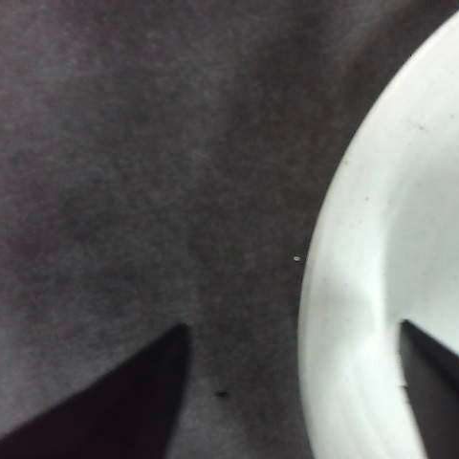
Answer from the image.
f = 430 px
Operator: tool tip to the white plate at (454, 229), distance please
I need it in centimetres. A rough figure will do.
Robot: 6
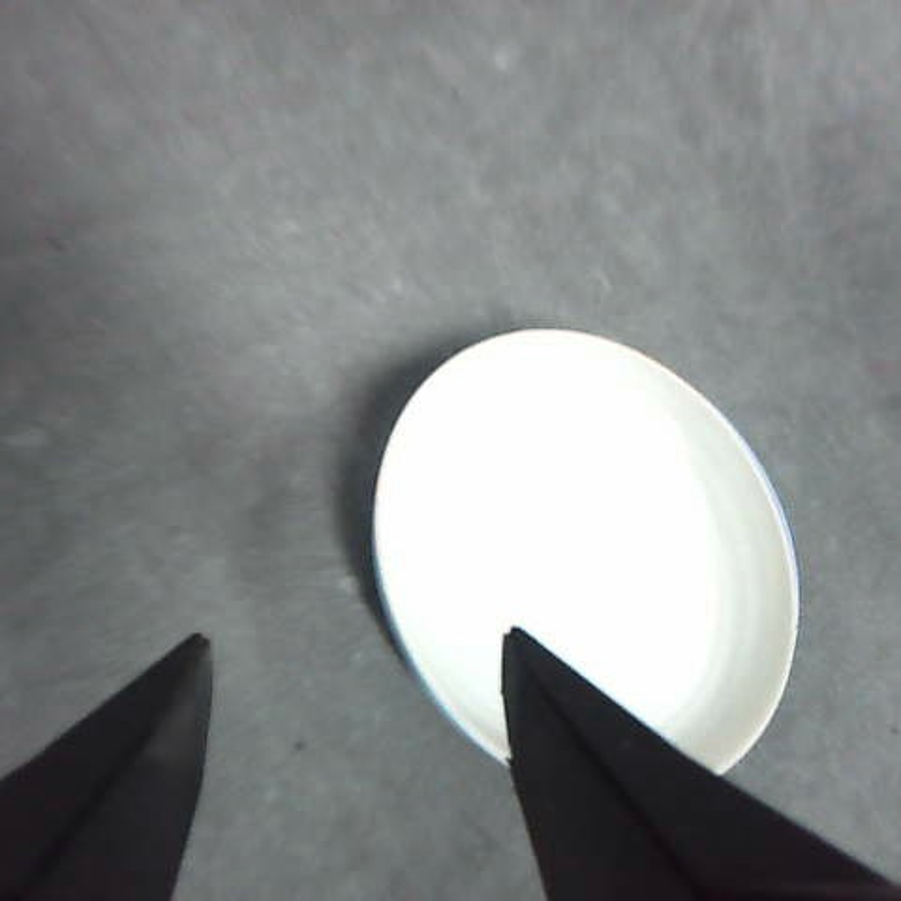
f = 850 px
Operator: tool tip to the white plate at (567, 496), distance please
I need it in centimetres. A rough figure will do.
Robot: 30
